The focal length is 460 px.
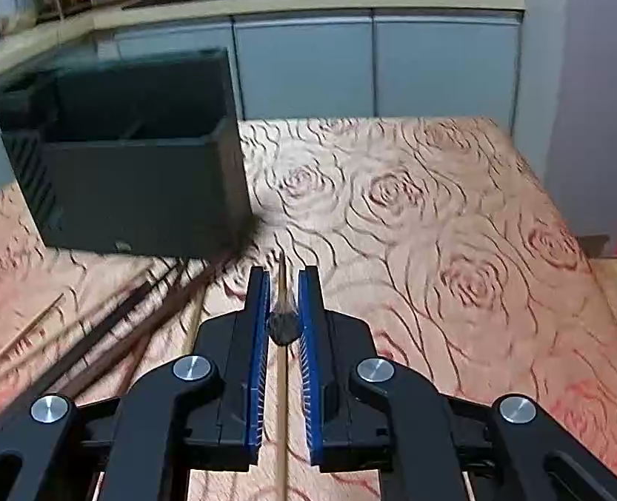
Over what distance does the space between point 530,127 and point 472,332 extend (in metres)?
0.884

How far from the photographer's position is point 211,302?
0.346 metres

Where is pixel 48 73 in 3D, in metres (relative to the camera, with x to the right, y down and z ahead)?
(-0.252, -0.162, 0.364)

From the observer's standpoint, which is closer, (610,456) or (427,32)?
(610,456)

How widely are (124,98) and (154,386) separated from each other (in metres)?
0.329

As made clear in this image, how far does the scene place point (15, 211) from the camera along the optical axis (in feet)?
1.541

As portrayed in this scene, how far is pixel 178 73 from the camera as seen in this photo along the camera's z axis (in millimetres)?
324

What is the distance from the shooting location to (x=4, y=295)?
0.352 m

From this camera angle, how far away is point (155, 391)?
0.249 feet

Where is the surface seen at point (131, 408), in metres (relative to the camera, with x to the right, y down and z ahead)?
(-0.029, 0.028, 0.071)

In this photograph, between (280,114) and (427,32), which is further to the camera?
(280,114)

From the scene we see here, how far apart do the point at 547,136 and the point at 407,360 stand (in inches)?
31.94

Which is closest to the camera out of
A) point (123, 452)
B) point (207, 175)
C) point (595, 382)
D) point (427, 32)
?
point (123, 452)

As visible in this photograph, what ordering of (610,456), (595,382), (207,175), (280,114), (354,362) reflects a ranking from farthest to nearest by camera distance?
(280,114) → (207,175) → (595,382) → (610,456) → (354,362)

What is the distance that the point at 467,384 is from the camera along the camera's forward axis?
0.889ft

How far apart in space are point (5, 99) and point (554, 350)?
0.466 meters

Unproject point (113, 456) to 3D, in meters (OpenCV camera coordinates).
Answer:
(-0.029, 0.033, 0.061)

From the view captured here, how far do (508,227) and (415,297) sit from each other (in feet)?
0.420

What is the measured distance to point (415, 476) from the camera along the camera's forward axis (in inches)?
2.40

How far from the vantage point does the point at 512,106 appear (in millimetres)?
1096

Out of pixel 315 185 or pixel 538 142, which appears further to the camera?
pixel 538 142

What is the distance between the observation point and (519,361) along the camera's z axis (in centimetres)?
27.9

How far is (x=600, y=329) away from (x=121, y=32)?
130.7 cm
